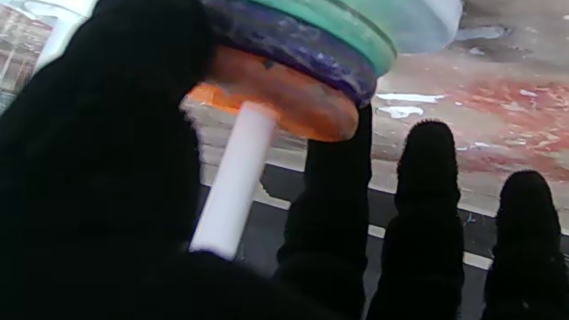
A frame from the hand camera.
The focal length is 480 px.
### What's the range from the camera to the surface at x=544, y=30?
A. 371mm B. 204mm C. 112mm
C

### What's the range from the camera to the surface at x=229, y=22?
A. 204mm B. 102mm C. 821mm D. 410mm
B

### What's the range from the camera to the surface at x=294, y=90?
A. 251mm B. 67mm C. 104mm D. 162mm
C

